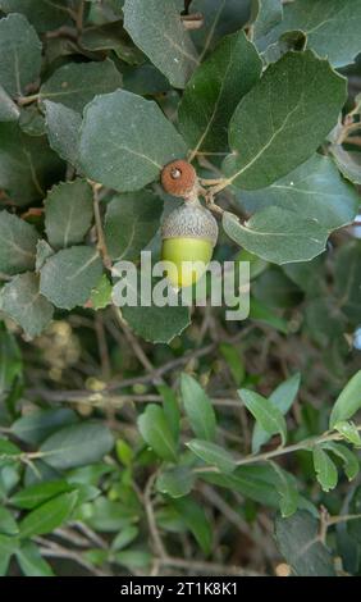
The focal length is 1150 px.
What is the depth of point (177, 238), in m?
0.330
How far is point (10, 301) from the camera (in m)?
0.346
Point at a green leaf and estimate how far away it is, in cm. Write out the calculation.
Location: (283, 119)
Edge pixels: (234, 183), (325, 62)
Span in the image = √((325 − 234)² + (183 − 62)²) = 151 px
Real span ≈ 4.2 cm
Depth = focal length × real span / span in the image = 1150 × 4.2 / 151 = 32.0 cm
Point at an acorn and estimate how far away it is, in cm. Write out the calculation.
Location: (188, 242)
Edge pixels: (181, 287), (195, 197)
Span in the image = √((195 − 181)² + (287 − 197)²) = 91 px
Real span ≈ 2.6 cm
Depth = focal length × real span / span in the image = 1150 × 2.6 / 91 = 32.9 cm
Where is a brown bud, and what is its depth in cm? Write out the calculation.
Location: (178, 178)
Edge pixels: (177, 195), (179, 159)
Span in the image = √((179 − 177)² + (195 − 159)²) = 36 px
Real span ≈ 1.0 cm
Depth = focal length × real span / span in the image = 1150 × 1.0 / 36 = 31.9 cm
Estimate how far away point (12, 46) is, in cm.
34.9
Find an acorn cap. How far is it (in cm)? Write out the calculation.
Location: (191, 223)
Edge pixels: (163, 223), (216, 224)
Span in the image = √((216 − 163)² + (224 − 223)²) = 53 px
Real span ≈ 1.5 cm
Depth = focal length × real span / span in the image = 1150 × 1.5 / 53 = 32.5 cm
